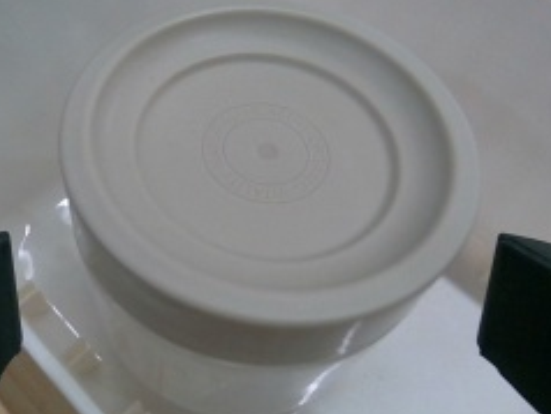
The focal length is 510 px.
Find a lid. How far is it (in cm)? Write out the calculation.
Position in the image: (269, 153)
Edge pixels: (60, 147), (475, 186)
Size in the image = √((475 - 60)² + (186 - 147)²) = 417 px
Actual size ≈ 7.4 cm
Distance from the camera = focal length · actual size / size in the image = 510 · 7.4 / 417 = 9.1 cm
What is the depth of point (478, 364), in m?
0.16
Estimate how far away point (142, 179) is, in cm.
9.2
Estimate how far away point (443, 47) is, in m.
0.15
